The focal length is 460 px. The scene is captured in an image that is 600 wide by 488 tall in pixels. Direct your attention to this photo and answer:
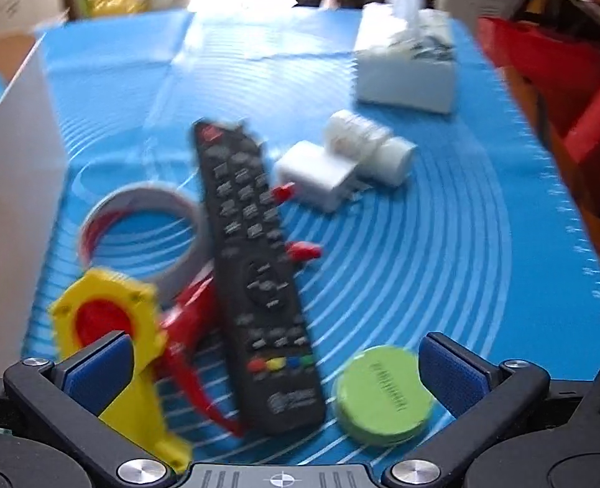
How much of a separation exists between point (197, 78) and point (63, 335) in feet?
1.080

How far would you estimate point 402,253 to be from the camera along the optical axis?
28.1cm

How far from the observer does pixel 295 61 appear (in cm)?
44.5

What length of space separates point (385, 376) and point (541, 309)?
0.117 metres

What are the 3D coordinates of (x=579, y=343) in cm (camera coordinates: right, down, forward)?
(16.6, 6.0, 23.7)

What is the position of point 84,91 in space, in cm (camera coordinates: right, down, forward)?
(-21.8, -15.4, 41.9)

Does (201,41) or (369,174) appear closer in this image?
(369,174)

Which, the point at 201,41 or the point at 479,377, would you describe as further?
the point at 201,41

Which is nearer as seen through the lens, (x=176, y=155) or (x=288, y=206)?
(x=288, y=206)

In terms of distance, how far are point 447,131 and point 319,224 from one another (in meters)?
0.155

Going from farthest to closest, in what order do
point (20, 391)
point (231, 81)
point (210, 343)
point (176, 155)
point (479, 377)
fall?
point (231, 81) > point (176, 155) > point (210, 343) > point (479, 377) > point (20, 391)

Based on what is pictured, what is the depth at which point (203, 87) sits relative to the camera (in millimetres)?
412

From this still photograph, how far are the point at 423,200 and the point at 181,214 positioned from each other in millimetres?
164

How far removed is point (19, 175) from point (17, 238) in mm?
36

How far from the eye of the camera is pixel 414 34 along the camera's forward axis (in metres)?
0.336

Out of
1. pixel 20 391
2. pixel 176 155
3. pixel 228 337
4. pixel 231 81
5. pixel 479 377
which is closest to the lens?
pixel 20 391

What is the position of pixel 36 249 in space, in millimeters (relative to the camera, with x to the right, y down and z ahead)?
(-159, 4, 251)

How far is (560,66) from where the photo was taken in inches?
33.77

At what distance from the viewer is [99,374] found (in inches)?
4.13

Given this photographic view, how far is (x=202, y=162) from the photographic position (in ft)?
0.739

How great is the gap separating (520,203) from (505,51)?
0.780 metres

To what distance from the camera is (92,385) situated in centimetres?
10.1

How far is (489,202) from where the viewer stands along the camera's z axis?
0.312 meters
